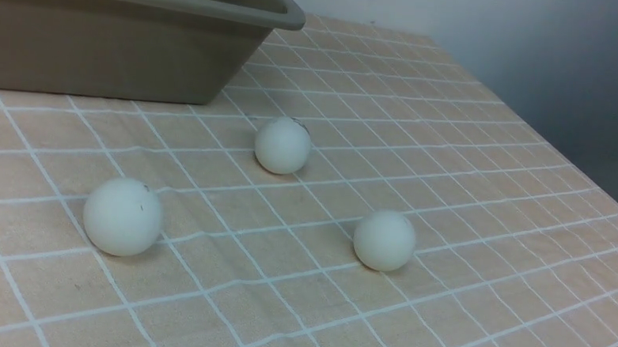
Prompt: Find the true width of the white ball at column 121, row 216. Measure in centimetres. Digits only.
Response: 3.8

